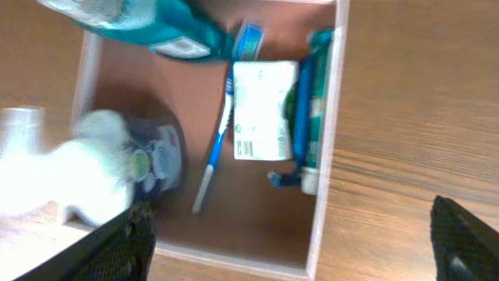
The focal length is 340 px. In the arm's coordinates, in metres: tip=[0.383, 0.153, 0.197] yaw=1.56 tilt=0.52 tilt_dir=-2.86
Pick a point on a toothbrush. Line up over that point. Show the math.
Toothbrush: pixel (248, 39)
Spot straight below the gripper: (315, 161)
Offset right in the picture ~ -0.068 m
Offset up in the picture ~ 0.104 m
Picture right, in the arm's axes = (cos(yaw), sin(yaw)) = (cos(1.56), sin(1.56)) = (0.011, 1.000)
Picture up, in the arm's axes = (-sin(yaw), cos(yaw)) = (-1.000, 0.011)
Move = offset right * picture right + offset up * picture up = -0.068 * (0.011, 1.000) + 0.104 * (-1.000, 0.011) = (-0.105, -0.067) m
New position = tip + move = (0.383, 0.153) + (-0.105, -0.067) = (0.278, 0.086) m
Length of the move = sqrt((-0.105)**2 + (-0.067)**2) = 0.125 m
Lined up already (within 0.02 m)? 0.125 >= 0.02, so no
